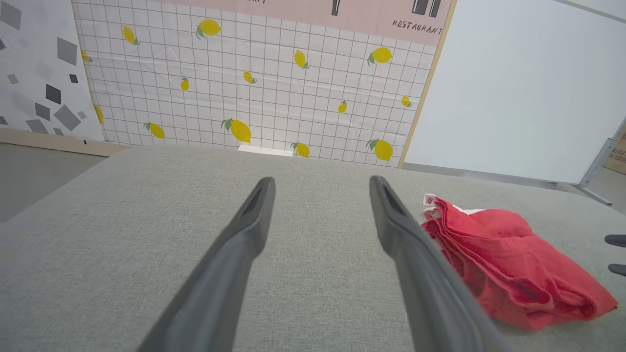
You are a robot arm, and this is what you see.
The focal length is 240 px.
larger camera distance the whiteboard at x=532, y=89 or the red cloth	the whiteboard
